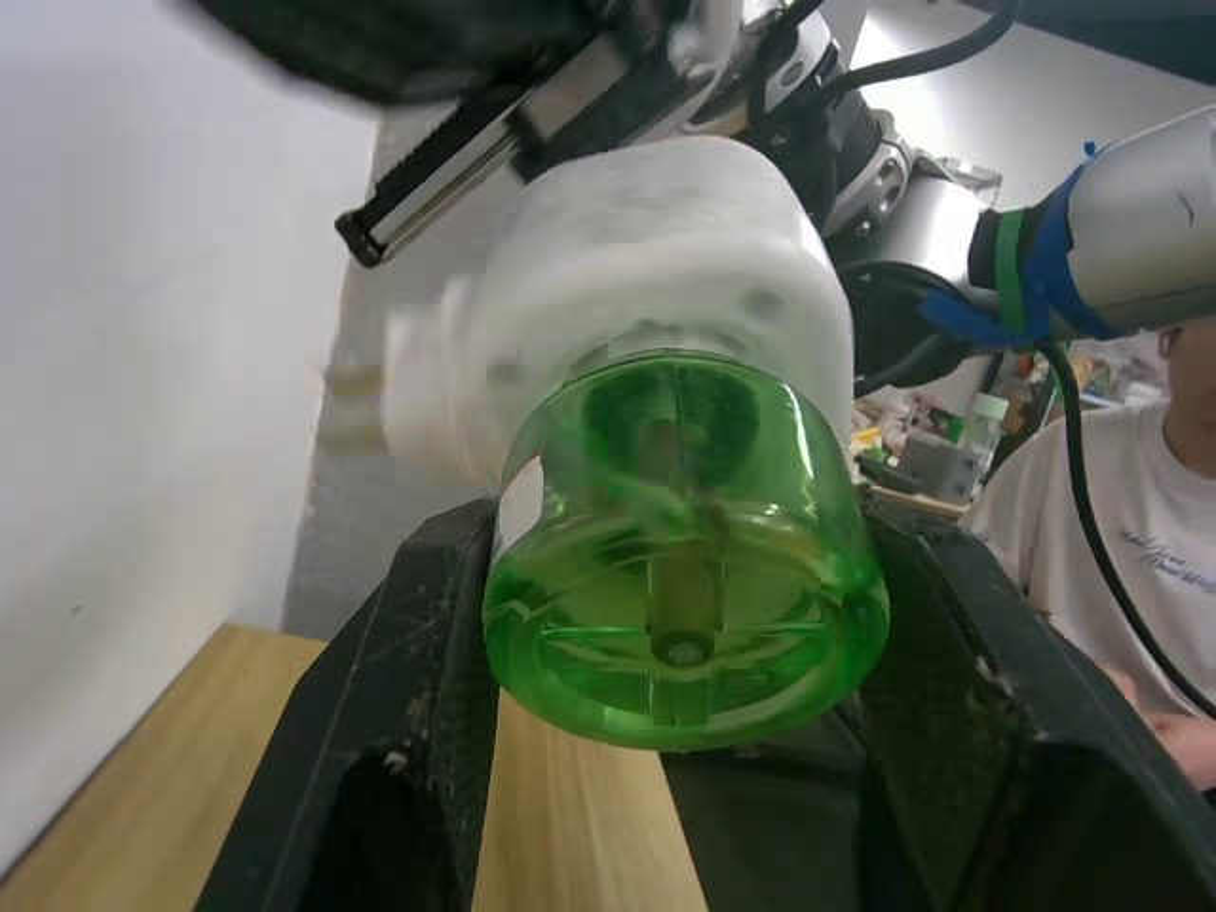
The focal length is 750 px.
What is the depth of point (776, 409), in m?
0.081
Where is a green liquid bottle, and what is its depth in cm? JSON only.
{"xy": [686, 597], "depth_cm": 7.3}
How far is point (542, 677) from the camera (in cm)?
7.8
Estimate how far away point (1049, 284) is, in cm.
25.0
